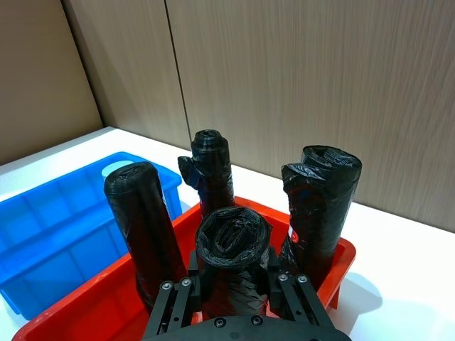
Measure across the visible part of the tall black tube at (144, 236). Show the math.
Real size ≈ 3.9 cm
Edges: (126, 243), (172, 227)
Apparent size = √((172 − 126)² + (243 − 227)²) = 49 px
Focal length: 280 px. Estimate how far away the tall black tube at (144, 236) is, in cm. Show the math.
Depth = focal length × real size ÷ apparent size = 280 × 3.9 ÷ 49 = 22.3 cm
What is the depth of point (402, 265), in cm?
31.4
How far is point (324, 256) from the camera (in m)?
0.229
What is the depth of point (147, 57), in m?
0.606
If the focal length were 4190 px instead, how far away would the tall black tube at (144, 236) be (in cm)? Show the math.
Depth = focal length × real size ÷ apparent size = 4190 × 3.9 ÷ 49 = 333.5 cm
